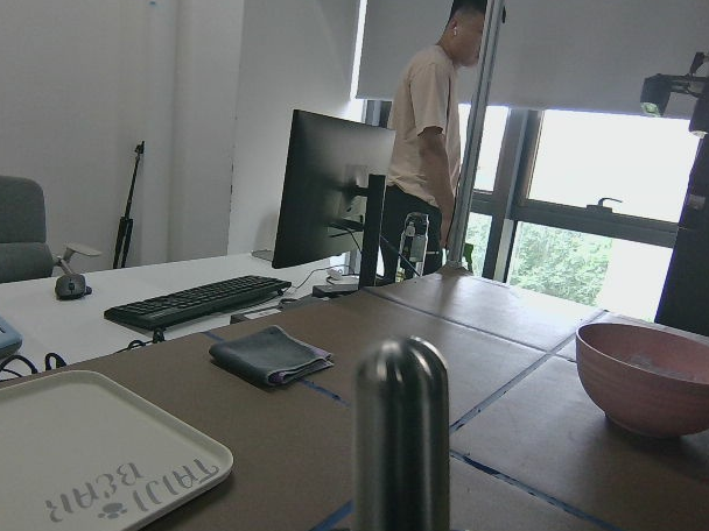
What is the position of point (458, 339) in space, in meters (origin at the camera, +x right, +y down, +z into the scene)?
(0.176, 0.125, 0.911)

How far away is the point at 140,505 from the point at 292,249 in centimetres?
75.3

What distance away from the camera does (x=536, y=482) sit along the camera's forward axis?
1.732 ft

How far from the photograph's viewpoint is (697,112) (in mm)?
624

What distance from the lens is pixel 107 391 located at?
608 mm

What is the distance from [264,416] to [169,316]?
0.58 m

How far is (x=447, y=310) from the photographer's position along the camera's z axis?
107.2cm

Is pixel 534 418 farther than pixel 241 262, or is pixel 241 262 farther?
pixel 241 262

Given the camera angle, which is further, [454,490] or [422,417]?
[454,490]

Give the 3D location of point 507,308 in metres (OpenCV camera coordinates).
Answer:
(0.324, 0.090, 1.142)

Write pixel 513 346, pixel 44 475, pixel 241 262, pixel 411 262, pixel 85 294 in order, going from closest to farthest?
pixel 44 475 < pixel 513 346 < pixel 85 294 < pixel 411 262 < pixel 241 262

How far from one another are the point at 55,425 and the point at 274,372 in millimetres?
242

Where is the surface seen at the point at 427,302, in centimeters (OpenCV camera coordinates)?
(15.0, 7.6, 111.1)

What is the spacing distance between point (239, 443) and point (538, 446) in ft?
1.06

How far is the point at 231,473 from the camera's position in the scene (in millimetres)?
490

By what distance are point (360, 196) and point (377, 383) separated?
4.216ft

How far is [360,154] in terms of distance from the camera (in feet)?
4.34

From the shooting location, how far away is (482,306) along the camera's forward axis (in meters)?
1.13

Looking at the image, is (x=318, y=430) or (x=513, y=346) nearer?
(x=318, y=430)

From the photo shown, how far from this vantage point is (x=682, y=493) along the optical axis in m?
0.54

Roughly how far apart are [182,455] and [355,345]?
0.37m

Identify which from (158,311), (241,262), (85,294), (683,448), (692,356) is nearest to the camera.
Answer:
(683,448)

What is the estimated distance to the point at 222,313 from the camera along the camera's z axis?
4.000 feet
